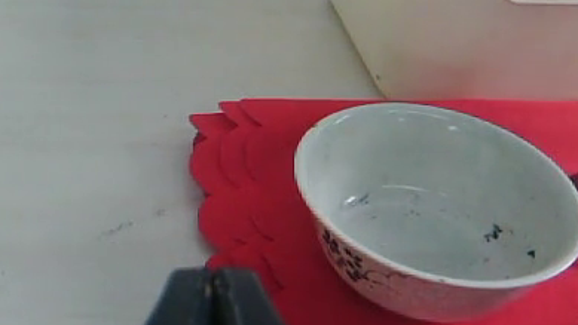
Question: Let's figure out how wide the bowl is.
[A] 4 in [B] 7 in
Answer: A

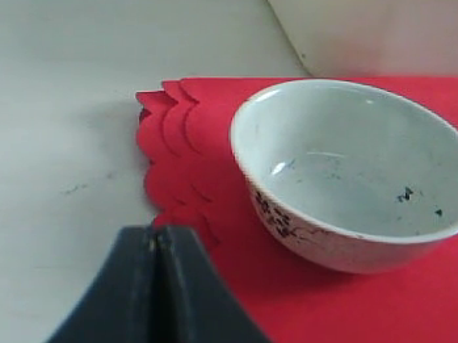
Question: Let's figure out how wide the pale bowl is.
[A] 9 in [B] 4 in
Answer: B

